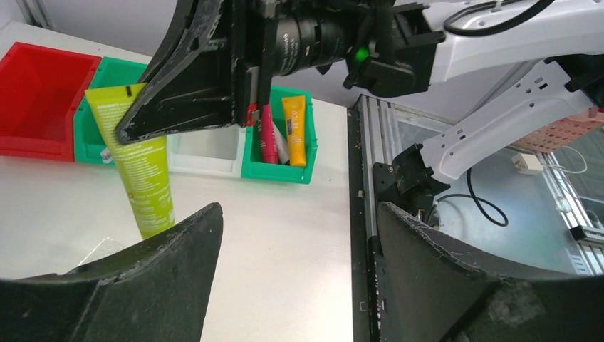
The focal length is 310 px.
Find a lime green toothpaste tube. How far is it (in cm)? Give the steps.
Location: (139, 157)
Opposite edges: (116, 164), (166, 145)
Size in pixels = sqrt((166 - 116)^2 + (164 - 145)^2) = 53 px
Actual size ≈ 3.6 cm
Distance from the camera = focal length * actual size / size in pixels = 310 * 3.6 / 53 = 21.1 cm
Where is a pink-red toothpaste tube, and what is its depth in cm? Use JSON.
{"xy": [265, 127], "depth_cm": 54.8}
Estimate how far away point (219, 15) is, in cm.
18.1
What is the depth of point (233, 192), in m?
0.522
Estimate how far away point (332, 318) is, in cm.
45.2
